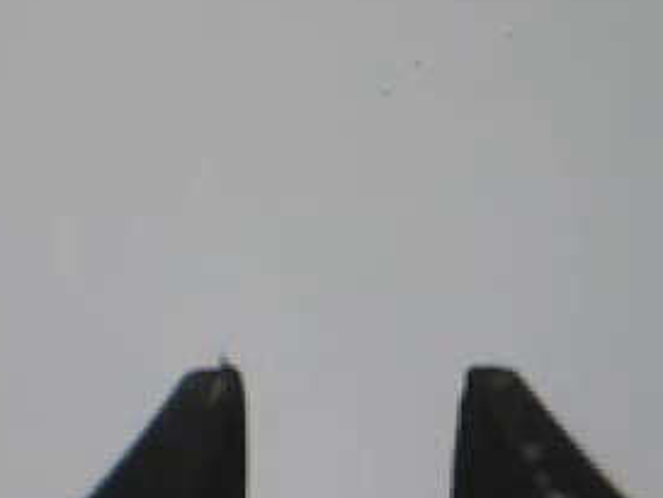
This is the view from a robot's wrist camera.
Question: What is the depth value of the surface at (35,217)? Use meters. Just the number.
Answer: 0.374

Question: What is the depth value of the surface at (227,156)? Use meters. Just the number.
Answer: 0.386

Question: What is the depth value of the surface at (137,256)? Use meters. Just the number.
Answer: 0.366

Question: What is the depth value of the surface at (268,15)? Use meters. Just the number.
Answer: 0.418

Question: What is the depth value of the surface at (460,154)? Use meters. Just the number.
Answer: 0.383

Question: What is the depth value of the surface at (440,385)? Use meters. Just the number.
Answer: 0.341

